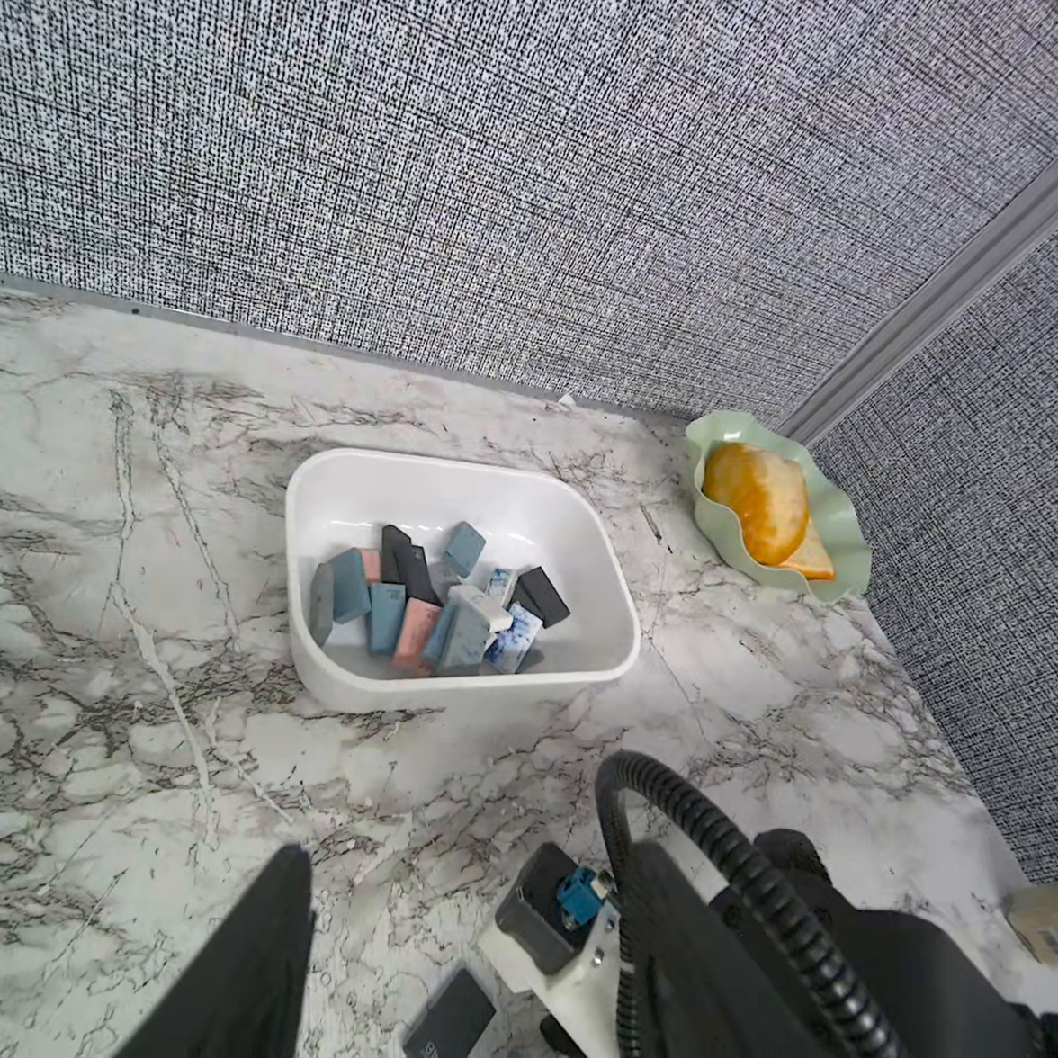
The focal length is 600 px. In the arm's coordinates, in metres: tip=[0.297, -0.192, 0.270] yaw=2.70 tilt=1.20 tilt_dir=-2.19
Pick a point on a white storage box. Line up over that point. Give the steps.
White storage box: pixel (354, 489)
Spot straight below the gripper: (227, 996)
Error right in the picture ~ 0.018 m
Error up in the picture ~ 0.271 m
Picture right, in the arm's axes = (cos(yaw), sin(yaw)) = (cos(2.70), sin(2.70)) = (-0.904, 0.427)
Picture up, in the arm's axes = (-sin(yaw), cos(yaw)) = (-0.427, -0.904)
Move = error right * picture right + error up * picture up = 0.018 * (-0.904, 0.427) + 0.271 * (-0.427, -0.904) = (-0.132, -0.237) m
Goal = tip + move = (0.297, -0.192) + (-0.132, -0.237) = (0.165, -0.429) m
Length of the move = sqrt((-0.132)**2 + (-0.237)**2) = 0.271 m
Lined up before the move (within 0.02 m)? 0.271 >= 0.02, so no
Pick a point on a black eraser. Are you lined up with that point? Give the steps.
Black eraser: pixel (461, 999)
Spot straight below the gripper: (227, 996)
Error right in the picture ~ 0.115 m
Error up in the picture ~ 0.001 m
Picture right, in the arm's axes = (cos(yaw), sin(yaw)) = (cos(2.70), sin(2.70)) = (-0.904, 0.427)
Picture up, in the arm's axes = (-sin(yaw), cos(yaw)) = (-0.427, -0.904)
Move = error right * picture right + error up * picture up = 0.115 * (-0.904, 0.427) + 0.001 * (-0.427, -0.904) = (-0.104, 0.048) m
Goal = tip + move = (0.297, -0.192) + (-0.104, 0.048) = (0.193, -0.144) m
Length of the move = sqrt((-0.104)**2 + 0.048**2) = 0.115 m
Lined up (within 0.02 m)? 0.115 >= 0.02, so no
